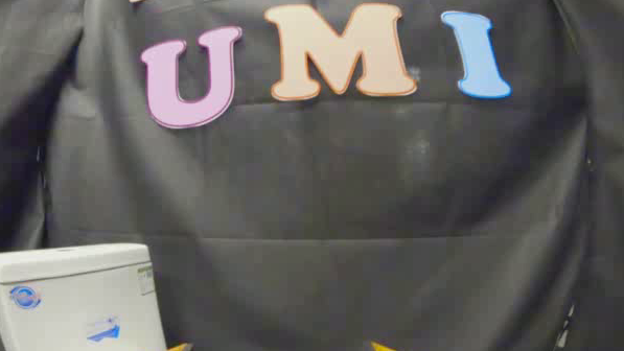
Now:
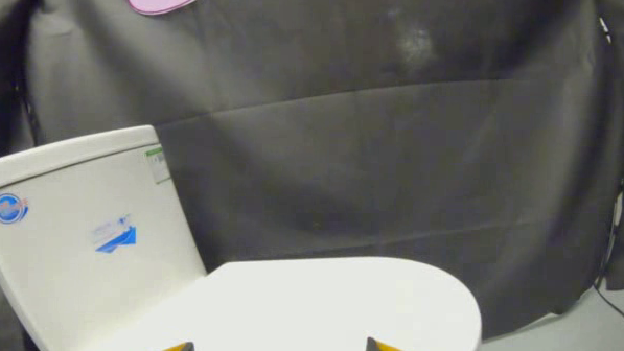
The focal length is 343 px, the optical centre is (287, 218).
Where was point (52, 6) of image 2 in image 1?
[82, 83]
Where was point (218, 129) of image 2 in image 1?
[202, 250]
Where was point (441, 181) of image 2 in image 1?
[385, 322]
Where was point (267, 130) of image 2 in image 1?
[242, 260]
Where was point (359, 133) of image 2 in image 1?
[319, 275]
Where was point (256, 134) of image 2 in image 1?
[232, 261]
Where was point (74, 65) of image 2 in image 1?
[91, 156]
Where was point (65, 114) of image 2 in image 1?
[76, 200]
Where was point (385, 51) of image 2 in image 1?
[358, 206]
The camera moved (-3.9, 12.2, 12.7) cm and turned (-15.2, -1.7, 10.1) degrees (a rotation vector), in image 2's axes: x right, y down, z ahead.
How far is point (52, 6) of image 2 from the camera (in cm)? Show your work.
Match in image 1: (82, 83)
Lens distortion: too large to triangulate
Depth by eye ≈ 60.6 cm
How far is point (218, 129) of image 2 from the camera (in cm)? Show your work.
Match in image 1: (202, 250)
Lens distortion: too large to triangulate
Depth by eye ≈ 68.8 cm
